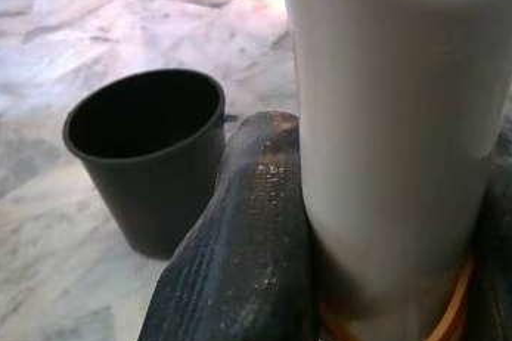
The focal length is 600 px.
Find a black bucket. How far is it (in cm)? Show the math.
Pixel: (164, 179)
Endpoints: (101, 194), (223, 115)
Size in the image = √((223 − 101)² + (194 − 115)²) = 145 px
True size ≈ 24.6 cm
Distance from the camera = focal length × true size / size in the image = 600 × 24.6 / 145 = 101.8 cm
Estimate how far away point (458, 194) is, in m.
0.060
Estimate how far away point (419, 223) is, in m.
0.061
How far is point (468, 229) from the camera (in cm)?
6.5
